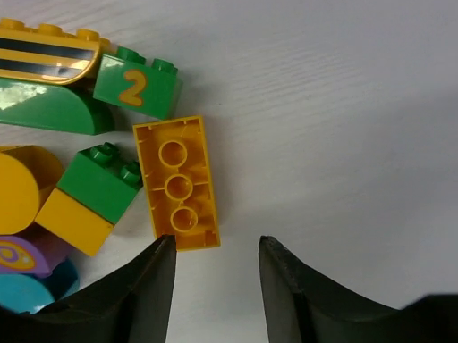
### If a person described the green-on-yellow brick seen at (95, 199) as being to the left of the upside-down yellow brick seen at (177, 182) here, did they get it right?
yes

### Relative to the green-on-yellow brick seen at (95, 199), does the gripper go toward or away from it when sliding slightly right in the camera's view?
away from

